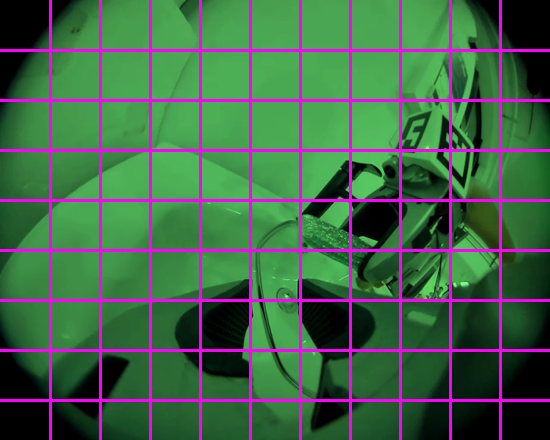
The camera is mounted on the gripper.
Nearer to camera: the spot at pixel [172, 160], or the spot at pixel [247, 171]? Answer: the spot at pixel [172, 160]
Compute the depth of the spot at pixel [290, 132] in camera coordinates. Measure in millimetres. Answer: about 272 millimeters
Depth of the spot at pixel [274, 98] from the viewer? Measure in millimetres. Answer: about 222 millimeters
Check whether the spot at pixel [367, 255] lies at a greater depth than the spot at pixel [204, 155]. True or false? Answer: false
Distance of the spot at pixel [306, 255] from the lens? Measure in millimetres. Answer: about 292 millimeters
